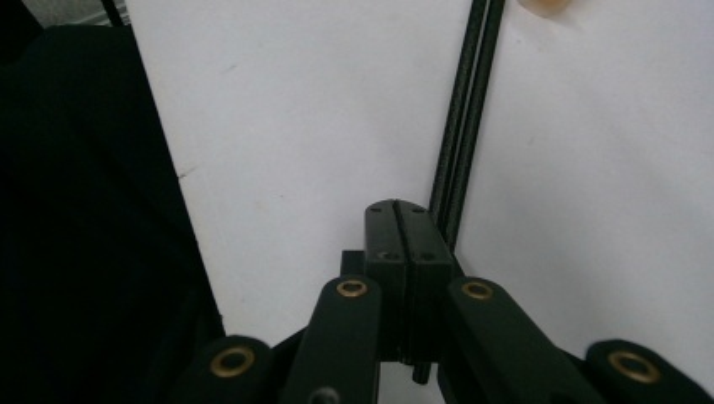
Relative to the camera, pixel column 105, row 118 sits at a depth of 20.9 centimeters.
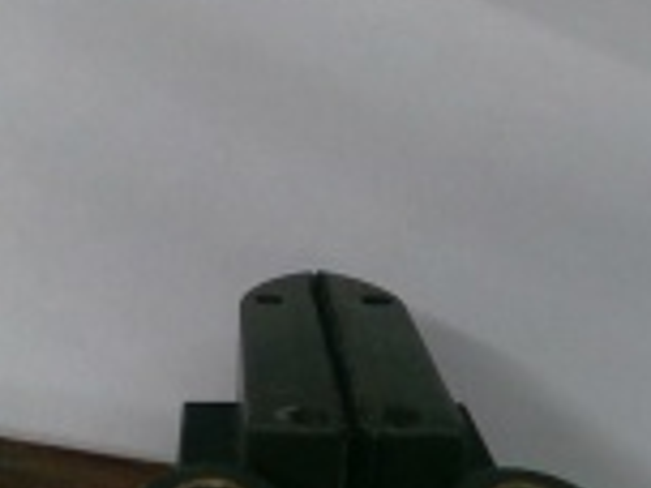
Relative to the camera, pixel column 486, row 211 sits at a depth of 12.7 centimeters.
